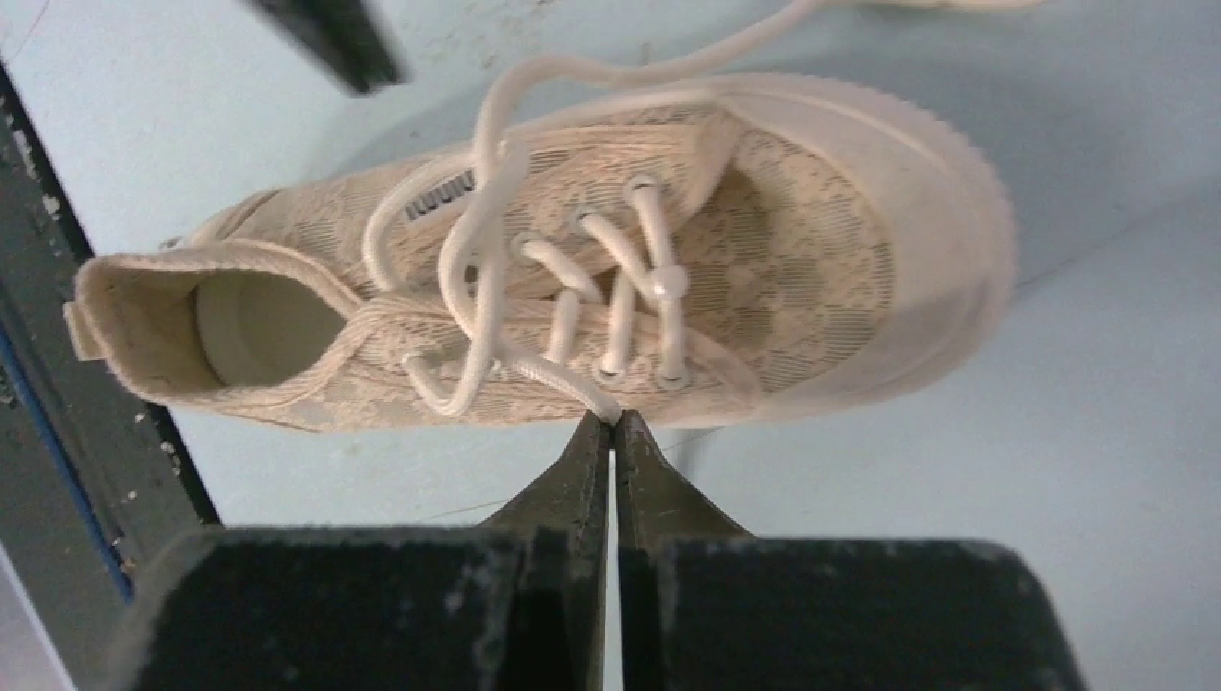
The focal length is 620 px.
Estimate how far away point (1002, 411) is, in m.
0.189
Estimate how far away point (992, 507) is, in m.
0.195
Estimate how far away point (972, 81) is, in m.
0.175
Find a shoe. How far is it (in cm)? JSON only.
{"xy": [429, 291], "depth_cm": 15.0}
